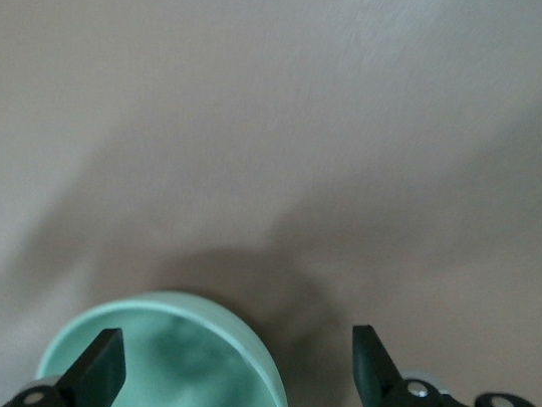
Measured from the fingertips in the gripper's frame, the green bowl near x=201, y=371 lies 1.1 in left, 2.3 in down and 2.5 in forward.
